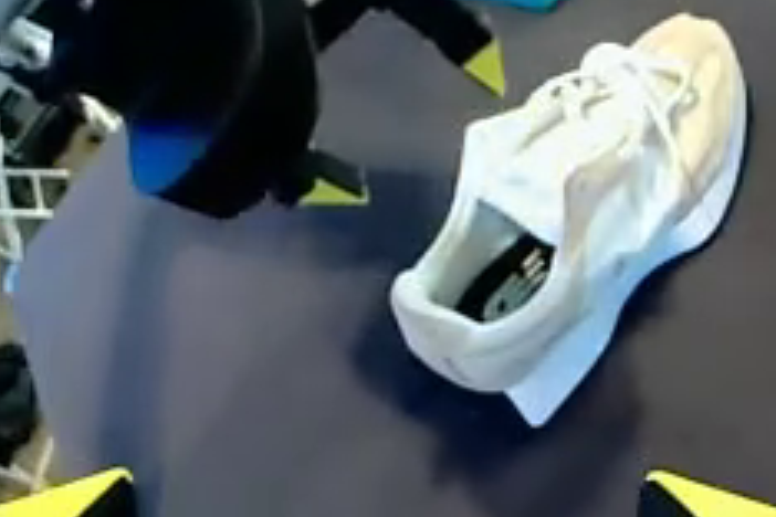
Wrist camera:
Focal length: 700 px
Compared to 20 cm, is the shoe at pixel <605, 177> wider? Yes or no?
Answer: No
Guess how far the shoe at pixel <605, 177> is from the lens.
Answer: 13.7 in
